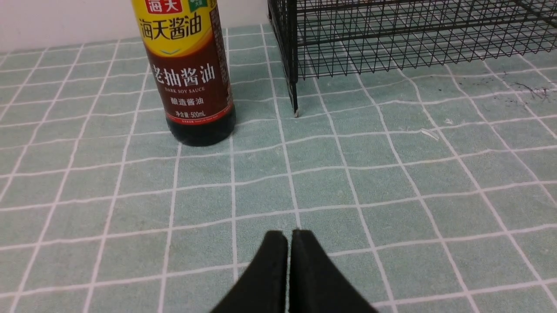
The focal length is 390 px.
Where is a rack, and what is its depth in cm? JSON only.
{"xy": [392, 34], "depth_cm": 49.8}
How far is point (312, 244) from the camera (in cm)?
10.4
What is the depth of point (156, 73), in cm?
30.5
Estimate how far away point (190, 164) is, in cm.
33.1
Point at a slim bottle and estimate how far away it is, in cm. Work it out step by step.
Pixel: (192, 73)
Edges: (153, 75), (227, 62)
Span in the image = sqrt((227 - 153)**2 + (75 - 62)**2) = 75 px
Physical span ~ 5.8 cm
Depth = focal length * physical span / span in the image = 390 * 5.8 / 75 = 30.2 cm
